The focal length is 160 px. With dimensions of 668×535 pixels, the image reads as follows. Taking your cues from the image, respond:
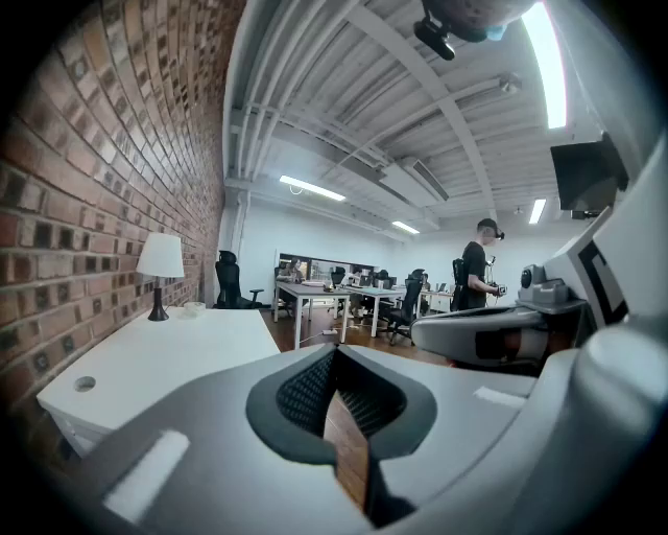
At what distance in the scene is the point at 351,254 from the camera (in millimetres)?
4532

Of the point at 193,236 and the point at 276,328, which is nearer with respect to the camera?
the point at 193,236

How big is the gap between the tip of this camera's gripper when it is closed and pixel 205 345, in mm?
552

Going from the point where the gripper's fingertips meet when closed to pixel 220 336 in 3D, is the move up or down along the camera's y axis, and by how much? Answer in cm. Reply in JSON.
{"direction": "down", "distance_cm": 20.9}

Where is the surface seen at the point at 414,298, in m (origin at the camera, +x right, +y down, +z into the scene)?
(1.271, 0.505, 2.266)

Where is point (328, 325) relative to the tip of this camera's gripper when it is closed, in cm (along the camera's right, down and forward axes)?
(-10.3, 105.1, 269.6)

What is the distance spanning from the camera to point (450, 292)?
3.207m

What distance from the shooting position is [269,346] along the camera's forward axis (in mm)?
489

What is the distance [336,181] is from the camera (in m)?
2.953

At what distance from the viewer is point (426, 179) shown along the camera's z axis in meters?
2.124

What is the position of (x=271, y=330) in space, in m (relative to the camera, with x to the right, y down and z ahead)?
(-0.940, 0.991, 2.215)

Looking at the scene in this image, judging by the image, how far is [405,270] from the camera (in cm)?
500.5

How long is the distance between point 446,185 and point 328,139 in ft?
8.271

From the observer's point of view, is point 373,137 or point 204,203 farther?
point 373,137

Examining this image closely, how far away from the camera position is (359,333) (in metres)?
2.524

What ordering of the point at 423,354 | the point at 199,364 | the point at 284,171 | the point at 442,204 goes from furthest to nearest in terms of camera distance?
the point at 442,204 → the point at 284,171 → the point at 423,354 → the point at 199,364

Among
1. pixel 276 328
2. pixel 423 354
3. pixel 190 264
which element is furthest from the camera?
pixel 276 328

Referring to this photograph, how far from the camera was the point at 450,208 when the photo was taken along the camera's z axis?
135.37 inches

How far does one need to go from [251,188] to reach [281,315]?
2.504 m

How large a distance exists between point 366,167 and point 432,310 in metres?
4.355

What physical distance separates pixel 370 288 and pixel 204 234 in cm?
272.3

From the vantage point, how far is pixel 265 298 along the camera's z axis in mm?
3243

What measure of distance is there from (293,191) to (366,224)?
2.165 m

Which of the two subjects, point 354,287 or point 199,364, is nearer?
point 199,364

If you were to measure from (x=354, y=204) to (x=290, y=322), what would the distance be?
297.1 cm

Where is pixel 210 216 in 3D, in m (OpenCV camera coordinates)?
(-1.633, -0.654, 1.725)

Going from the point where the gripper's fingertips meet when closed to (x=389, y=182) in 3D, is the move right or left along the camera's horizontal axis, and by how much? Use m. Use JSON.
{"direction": "right", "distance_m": 0.958}
